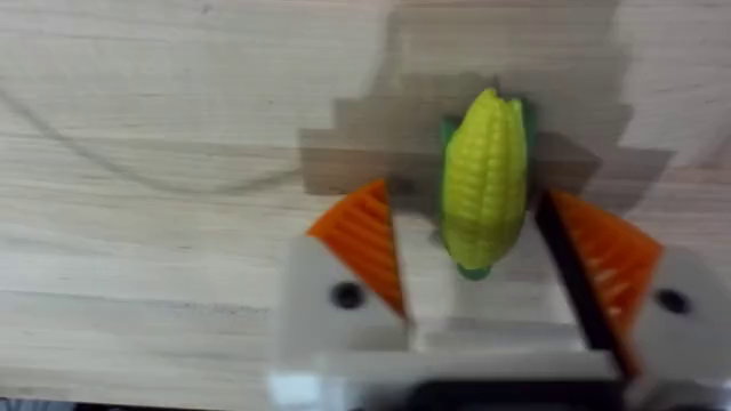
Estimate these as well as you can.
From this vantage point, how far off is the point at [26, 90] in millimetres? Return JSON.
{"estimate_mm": 161}
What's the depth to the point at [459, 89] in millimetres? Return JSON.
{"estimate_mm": 147}
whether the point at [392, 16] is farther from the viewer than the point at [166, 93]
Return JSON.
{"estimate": false}
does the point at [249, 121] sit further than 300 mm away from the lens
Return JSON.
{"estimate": false}
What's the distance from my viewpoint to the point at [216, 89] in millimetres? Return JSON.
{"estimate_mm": 154}
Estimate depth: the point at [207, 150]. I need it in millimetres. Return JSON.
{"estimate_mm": 172}
